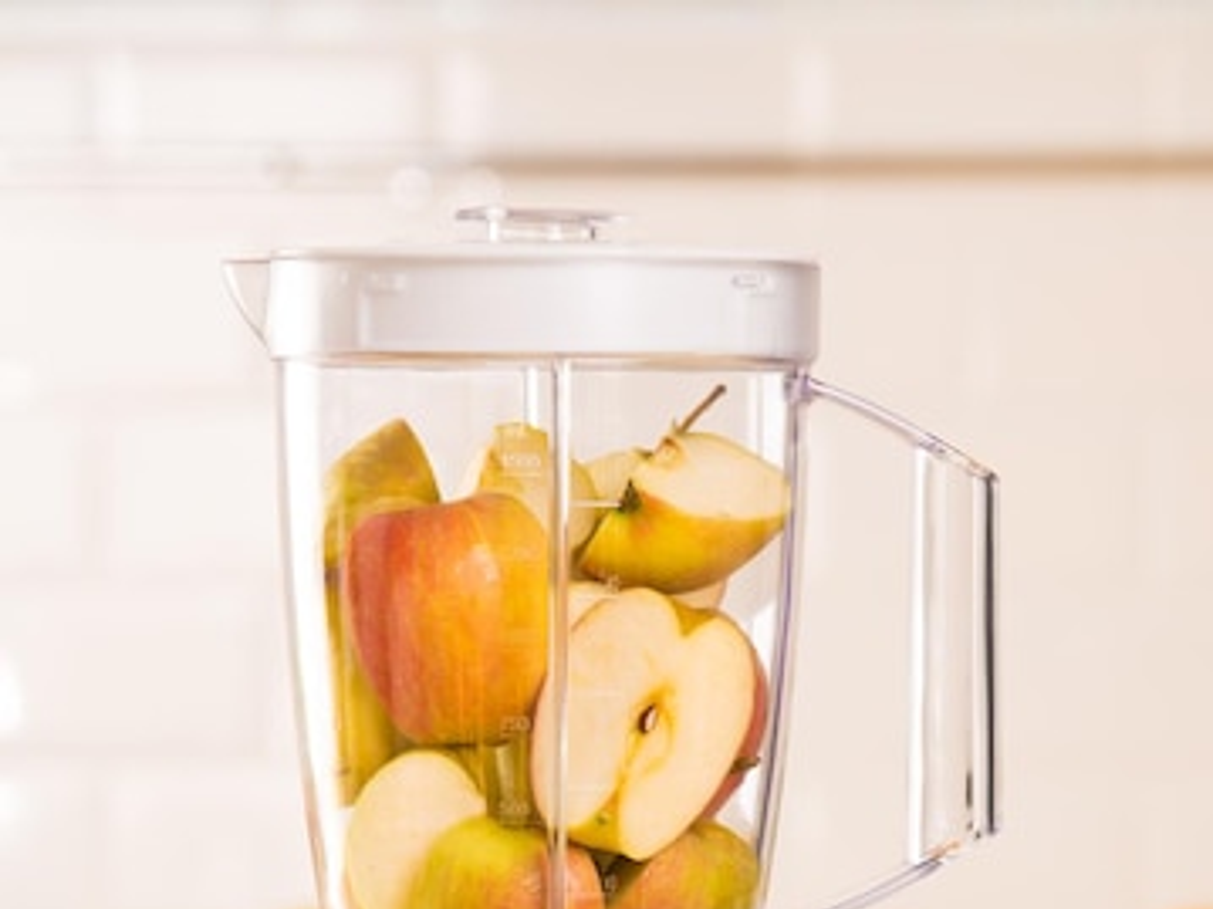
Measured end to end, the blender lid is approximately 14cm.
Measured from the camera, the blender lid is 144cm away.
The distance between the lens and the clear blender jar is 148cm.
